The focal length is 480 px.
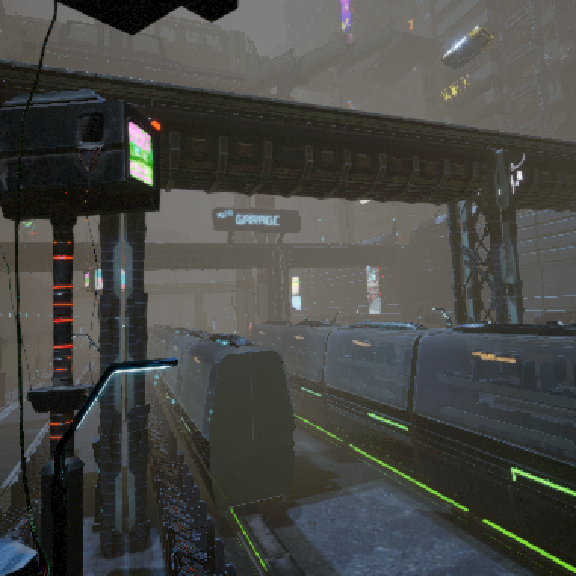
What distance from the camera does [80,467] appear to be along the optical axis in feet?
26.4

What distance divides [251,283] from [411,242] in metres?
25.3

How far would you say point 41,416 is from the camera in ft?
114

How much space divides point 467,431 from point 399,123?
33.0ft

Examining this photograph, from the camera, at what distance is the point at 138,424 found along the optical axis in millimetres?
13806

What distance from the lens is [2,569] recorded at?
2289 millimetres

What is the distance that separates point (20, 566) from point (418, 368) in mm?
15544

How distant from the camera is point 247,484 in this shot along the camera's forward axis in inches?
631

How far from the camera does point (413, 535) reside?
14.9 meters

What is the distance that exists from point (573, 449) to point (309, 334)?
72.0 ft

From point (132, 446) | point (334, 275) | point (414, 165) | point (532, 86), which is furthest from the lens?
point (334, 275)

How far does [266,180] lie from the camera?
1563 cm

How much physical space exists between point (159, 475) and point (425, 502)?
9.08 metres

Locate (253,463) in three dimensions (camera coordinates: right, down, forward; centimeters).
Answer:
(-98, 553, 1612)

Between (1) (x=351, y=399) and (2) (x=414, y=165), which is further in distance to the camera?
(1) (x=351, y=399)

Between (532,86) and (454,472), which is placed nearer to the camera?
(454,472)

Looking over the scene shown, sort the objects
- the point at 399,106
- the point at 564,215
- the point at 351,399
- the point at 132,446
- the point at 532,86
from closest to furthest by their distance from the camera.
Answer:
the point at 132,446 < the point at 351,399 < the point at 564,215 < the point at 532,86 < the point at 399,106

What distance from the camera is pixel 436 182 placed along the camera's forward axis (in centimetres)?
1706

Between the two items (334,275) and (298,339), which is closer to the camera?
(298,339)

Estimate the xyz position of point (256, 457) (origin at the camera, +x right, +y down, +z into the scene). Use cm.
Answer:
(-89, 536, 1616)

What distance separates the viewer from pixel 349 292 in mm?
62866

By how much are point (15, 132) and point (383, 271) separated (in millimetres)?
48021

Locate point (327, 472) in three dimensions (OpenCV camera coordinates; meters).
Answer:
(1.85, 7.95, 21.51)
